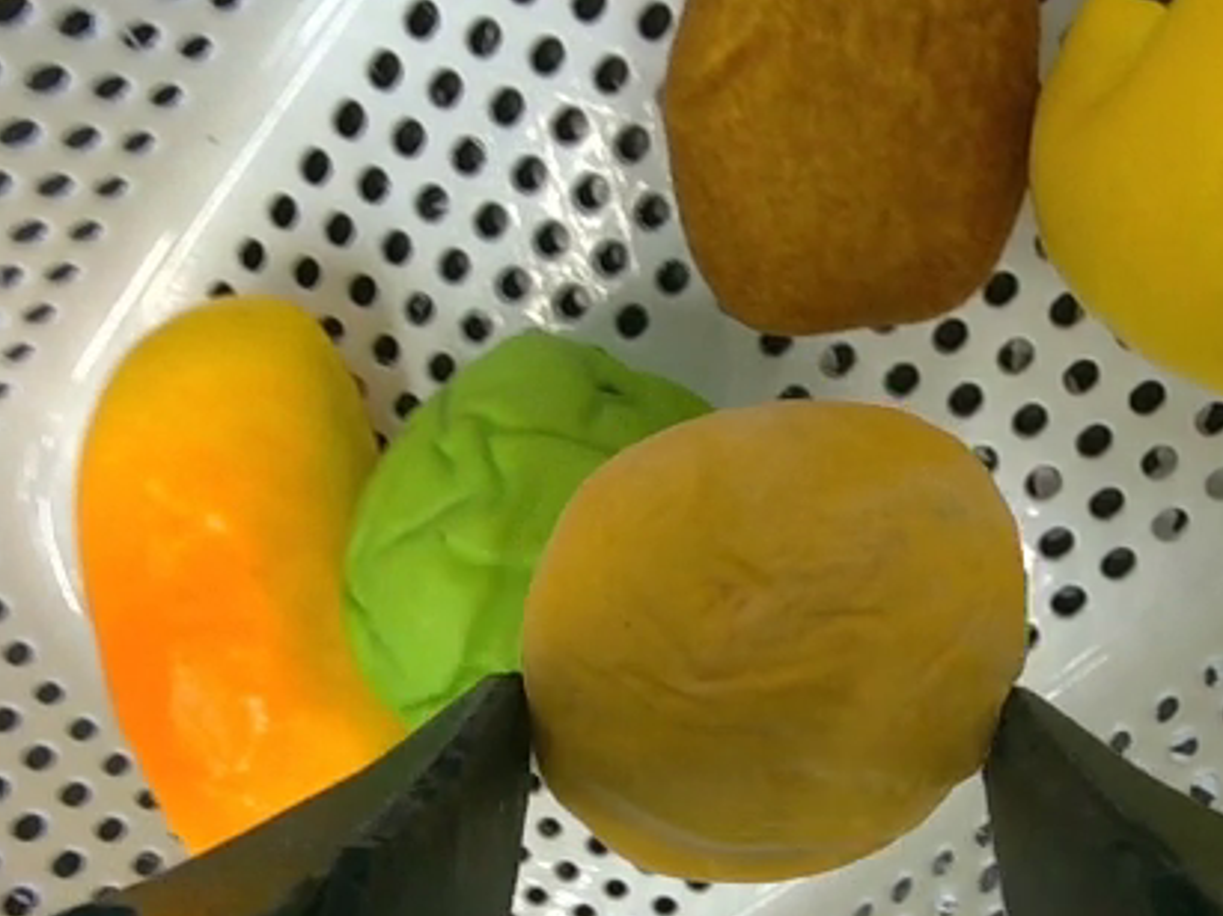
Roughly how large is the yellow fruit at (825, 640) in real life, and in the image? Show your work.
Real size ≈ 5.8 cm
Edge pixels: (522, 640), (1025, 640)
Apparent size = 1025 − 522 = 503 px
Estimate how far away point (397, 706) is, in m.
0.19
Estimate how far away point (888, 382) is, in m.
0.22
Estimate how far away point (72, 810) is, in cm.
25.6
